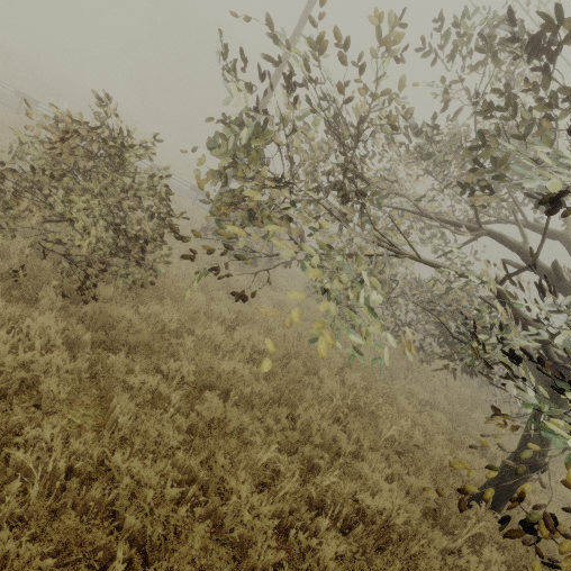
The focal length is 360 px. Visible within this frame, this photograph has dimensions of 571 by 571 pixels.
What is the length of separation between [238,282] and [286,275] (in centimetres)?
382

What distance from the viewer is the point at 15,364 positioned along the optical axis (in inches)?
143

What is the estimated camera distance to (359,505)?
4.54 meters

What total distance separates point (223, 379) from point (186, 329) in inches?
57.2

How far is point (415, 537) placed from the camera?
3.91 m

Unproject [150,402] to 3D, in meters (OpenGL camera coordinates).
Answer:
(-1.77, -1.56, -4.94)

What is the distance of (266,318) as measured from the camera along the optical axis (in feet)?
29.4

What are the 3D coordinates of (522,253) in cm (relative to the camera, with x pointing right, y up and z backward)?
(386, 52, -554)

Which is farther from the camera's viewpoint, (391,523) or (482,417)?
(482,417)

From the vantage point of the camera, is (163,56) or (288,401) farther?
(163,56)

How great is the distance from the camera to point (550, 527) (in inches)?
88.6

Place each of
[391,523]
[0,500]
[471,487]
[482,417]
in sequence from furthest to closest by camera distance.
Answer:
[482,417]
[391,523]
[0,500]
[471,487]

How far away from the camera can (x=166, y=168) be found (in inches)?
216

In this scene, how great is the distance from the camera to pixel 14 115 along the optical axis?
14.9m

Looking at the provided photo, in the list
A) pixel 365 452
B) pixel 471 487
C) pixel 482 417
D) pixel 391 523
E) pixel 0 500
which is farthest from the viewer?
pixel 482 417

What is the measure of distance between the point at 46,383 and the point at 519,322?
5.74 m

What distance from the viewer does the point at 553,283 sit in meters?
5.40

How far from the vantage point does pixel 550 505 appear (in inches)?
280

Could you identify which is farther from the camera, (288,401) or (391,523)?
(288,401)

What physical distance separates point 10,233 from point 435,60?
24.4ft
